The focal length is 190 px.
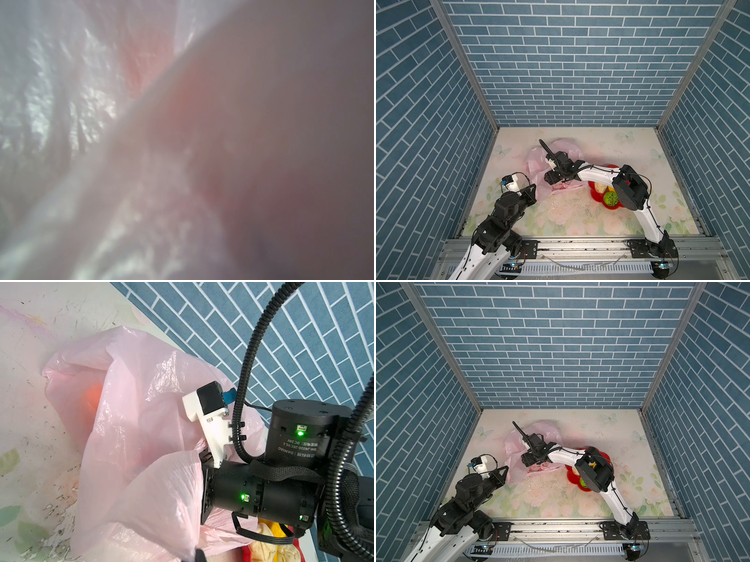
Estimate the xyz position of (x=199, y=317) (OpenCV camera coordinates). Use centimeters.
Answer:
(3.7, -27.5, 58.7)

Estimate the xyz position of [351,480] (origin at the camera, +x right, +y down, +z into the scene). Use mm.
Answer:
(137, 45, 150)

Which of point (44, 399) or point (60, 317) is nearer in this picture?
point (44, 399)

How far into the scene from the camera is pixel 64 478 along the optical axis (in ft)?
0.77

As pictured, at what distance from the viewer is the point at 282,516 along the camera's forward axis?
0.18m

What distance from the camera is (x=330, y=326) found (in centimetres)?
58.0

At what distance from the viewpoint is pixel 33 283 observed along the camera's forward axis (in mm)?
353

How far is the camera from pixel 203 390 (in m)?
0.22

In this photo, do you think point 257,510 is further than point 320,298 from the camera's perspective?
No

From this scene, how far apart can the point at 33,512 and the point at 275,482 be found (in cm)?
25.6

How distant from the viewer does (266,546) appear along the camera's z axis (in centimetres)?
34.0

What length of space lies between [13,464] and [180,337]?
0.53 m

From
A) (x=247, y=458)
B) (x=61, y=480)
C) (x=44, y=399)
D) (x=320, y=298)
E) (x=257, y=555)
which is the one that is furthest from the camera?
(x=320, y=298)

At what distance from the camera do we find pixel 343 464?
0.14 metres

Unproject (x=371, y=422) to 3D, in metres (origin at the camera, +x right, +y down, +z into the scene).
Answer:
(0.762, 0.003, 0.773)

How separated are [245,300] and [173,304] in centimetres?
19.5

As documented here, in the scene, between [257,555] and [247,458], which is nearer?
[247,458]

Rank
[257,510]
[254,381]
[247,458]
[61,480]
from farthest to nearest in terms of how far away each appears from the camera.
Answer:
[254,381] > [61,480] > [247,458] > [257,510]

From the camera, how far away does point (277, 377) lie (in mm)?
707

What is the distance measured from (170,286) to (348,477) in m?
0.56

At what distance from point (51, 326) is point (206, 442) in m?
0.31

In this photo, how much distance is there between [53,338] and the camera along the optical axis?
325 millimetres

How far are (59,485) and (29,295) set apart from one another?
0.29m
